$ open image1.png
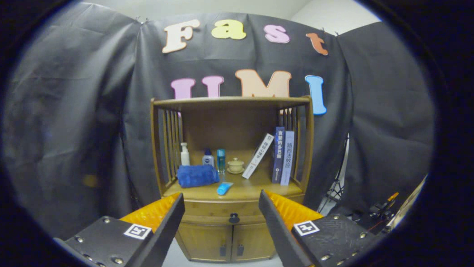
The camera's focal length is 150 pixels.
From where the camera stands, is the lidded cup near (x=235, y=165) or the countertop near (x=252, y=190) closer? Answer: The countertop.
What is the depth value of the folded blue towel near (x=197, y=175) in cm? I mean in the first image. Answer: 57.1 centimeters.
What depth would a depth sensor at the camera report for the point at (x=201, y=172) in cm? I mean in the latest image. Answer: 59.2 centimeters.
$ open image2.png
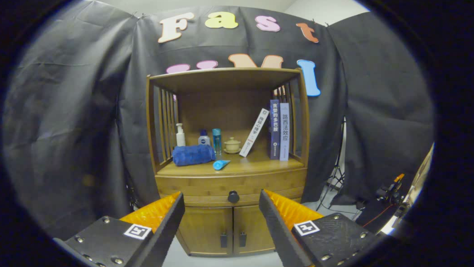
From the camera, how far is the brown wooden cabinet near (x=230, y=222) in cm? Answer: 51.1 centimeters.
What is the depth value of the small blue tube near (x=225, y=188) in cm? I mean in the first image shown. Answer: 50.7 centimeters.
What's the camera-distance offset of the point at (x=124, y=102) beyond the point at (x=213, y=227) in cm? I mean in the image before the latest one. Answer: 18.4 centimeters.
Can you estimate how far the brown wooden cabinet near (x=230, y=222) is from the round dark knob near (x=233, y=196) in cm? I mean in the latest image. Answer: 19.1 centimeters.
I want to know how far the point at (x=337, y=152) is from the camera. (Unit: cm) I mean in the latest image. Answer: 105.3 centimeters.
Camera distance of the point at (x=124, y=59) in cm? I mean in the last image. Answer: 61.1 centimeters.
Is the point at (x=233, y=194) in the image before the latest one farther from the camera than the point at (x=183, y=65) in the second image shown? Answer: No.
